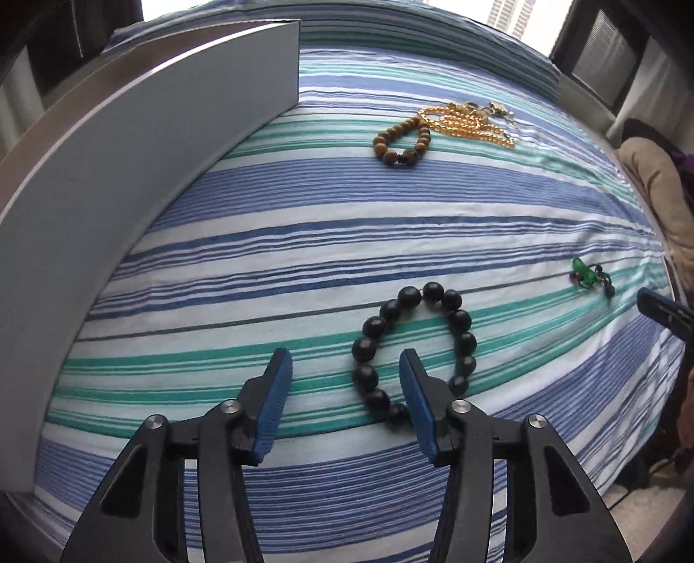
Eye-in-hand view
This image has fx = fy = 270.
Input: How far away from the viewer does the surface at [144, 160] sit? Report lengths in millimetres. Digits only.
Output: 117
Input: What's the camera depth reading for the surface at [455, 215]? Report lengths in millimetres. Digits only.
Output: 180
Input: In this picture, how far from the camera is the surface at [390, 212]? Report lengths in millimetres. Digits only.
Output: 173
